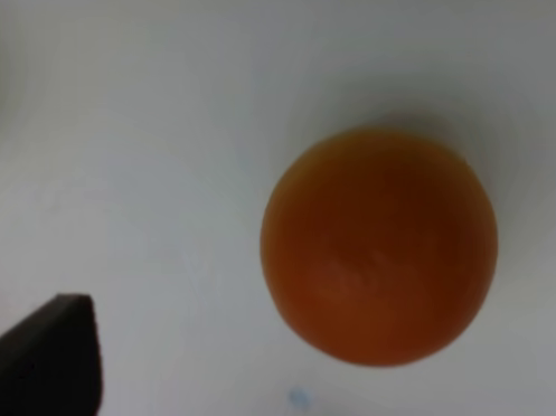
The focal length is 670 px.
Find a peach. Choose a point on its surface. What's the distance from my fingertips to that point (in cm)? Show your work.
Where the fingertips would meet: at (347, 325), depth: about 12.0 cm
Peach: at (377, 242), depth: about 17.8 cm
Ahead = object depth - fingertip depth = 17.8 - 12.0 = 5.8 cm
Right of the fingertips: about 1.0 cm
Down from the fingertips: about -0.7 cm
Distance = sqrt(ahead^2 + right^2 + down^2) = sqrt(5.8^2 + 1.0^2 + (-0.7)^2) = 5.9 cm
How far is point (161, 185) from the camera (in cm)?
22.9
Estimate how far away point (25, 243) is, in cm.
23.6
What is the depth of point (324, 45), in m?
0.218
